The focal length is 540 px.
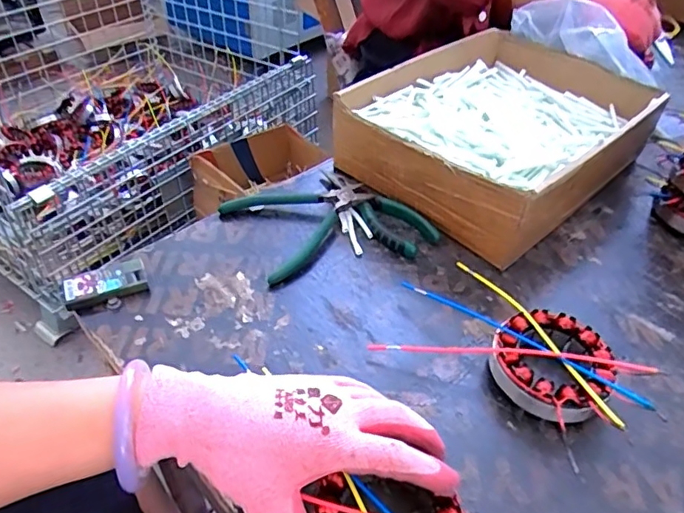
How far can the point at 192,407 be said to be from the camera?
0.288m

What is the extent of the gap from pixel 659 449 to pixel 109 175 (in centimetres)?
98.3

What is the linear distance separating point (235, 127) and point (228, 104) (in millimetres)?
83

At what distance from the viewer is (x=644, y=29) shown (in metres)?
0.793

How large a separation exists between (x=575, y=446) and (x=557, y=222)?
9.73 inches

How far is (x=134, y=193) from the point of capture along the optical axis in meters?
1.082

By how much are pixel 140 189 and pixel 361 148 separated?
67.1 centimetres

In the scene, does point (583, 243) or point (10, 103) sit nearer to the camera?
point (583, 243)

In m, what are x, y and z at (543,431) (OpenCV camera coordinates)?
(0.143, 0.124, 0.393)

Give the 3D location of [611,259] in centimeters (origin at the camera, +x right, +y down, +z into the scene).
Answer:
(26.2, 0.3, 53.2)

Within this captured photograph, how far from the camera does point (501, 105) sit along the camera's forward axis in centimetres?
61.5

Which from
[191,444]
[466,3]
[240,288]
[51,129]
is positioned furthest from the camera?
[51,129]

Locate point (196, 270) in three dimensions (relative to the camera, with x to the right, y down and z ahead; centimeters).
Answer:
(-13.3, 1.3, 49.2)

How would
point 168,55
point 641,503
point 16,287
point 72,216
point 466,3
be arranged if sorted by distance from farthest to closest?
point 168,55 → point 16,287 → point 72,216 → point 466,3 → point 641,503

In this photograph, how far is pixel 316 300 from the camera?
0.474 meters

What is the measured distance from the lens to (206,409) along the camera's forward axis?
289 millimetres

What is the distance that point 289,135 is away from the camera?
124.2 centimetres

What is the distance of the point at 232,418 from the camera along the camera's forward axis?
0.289 metres

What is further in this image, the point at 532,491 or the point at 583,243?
the point at 583,243

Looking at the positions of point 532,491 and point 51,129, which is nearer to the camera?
point 532,491

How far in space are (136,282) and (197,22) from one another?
1213 millimetres

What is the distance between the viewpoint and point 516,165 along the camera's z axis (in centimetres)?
51.6

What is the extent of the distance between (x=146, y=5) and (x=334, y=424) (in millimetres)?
1582
